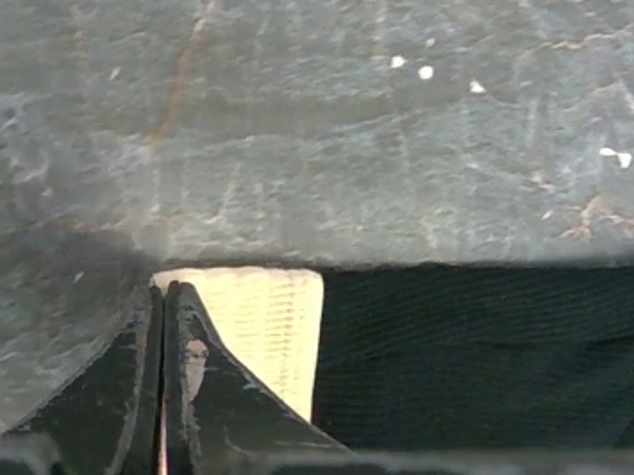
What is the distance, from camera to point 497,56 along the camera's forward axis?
0.179 metres

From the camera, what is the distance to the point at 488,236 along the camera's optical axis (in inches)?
7.33

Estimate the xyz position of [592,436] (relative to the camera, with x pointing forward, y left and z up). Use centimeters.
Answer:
(21.1, -6.7, -5.0)

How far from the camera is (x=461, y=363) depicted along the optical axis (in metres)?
0.190

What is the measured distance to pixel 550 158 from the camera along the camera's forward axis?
0.625ft

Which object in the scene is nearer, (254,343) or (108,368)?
(108,368)

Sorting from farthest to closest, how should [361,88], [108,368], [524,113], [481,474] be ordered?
1. [524,113]
2. [361,88]
3. [108,368]
4. [481,474]

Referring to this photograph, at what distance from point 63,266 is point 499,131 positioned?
0.101 m

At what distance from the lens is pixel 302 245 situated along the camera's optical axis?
164mm

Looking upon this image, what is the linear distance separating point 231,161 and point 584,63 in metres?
0.090

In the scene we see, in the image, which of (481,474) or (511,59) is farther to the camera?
(511,59)

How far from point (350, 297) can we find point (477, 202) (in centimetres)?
3.7

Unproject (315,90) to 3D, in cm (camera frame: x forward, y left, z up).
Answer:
(15.9, 0.1, 3.0)

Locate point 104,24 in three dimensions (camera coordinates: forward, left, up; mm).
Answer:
(137, 39, 39)

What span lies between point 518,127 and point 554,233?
0.091 ft

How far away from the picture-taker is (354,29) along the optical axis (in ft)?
0.528

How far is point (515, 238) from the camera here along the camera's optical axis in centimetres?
19.0

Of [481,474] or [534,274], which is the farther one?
[534,274]

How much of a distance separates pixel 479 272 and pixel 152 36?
9.3 cm

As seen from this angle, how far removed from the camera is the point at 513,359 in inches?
7.70

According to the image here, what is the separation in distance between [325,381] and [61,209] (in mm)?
70

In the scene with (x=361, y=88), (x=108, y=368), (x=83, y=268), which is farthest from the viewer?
(x=361, y=88)

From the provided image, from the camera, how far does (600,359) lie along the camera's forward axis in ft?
0.682
